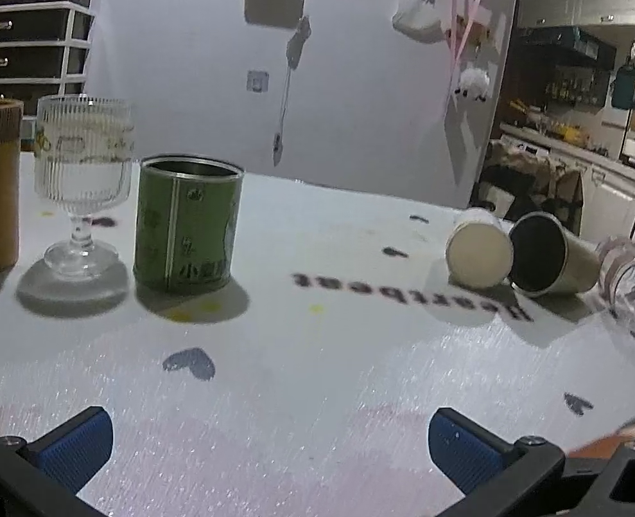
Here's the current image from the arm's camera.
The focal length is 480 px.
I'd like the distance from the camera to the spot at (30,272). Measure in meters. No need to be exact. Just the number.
0.29
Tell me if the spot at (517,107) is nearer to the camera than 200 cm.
No
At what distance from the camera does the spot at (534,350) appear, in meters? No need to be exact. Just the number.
0.33
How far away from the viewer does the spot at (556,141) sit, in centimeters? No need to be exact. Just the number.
245
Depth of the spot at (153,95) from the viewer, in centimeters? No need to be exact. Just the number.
113
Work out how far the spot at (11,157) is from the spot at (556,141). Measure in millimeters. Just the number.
2766
